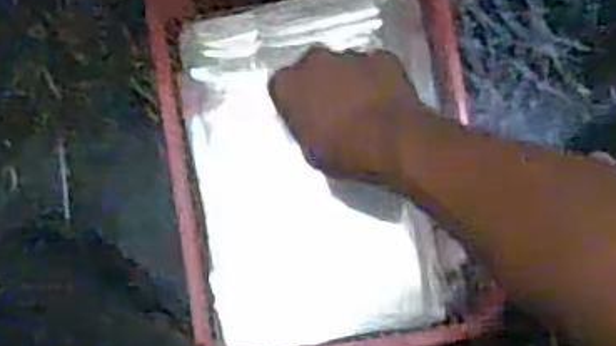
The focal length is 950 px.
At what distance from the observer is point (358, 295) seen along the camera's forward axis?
63.0 cm

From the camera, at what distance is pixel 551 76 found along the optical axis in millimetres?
686

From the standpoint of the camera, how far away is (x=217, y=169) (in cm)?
64.3

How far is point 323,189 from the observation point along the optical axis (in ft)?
2.09

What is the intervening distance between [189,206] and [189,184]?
0.054 ft

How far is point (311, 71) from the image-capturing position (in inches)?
21.47

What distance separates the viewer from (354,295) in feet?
2.07

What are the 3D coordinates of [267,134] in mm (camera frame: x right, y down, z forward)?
(-27, -26, 645)

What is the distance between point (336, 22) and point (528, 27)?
146mm

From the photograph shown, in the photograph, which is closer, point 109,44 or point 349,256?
point 349,256

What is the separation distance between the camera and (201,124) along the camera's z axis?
64.2 centimetres

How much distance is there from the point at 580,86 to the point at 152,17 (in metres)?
0.30

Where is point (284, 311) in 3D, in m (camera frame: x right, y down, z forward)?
(-0.016, 0.092, 0.635)

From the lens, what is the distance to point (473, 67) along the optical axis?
0.69m

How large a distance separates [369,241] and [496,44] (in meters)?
0.18

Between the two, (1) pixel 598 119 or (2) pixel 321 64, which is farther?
(1) pixel 598 119

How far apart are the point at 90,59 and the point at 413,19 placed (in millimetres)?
246

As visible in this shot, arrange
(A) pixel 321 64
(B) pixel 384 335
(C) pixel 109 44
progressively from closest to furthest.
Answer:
(A) pixel 321 64 < (B) pixel 384 335 < (C) pixel 109 44

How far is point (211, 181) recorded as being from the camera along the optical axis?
2.107 feet

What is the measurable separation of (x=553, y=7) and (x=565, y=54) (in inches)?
1.43

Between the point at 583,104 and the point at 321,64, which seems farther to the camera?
the point at 583,104

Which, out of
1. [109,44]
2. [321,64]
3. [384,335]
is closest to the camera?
[321,64]

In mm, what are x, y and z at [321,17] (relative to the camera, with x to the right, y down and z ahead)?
(9, -108, 662)
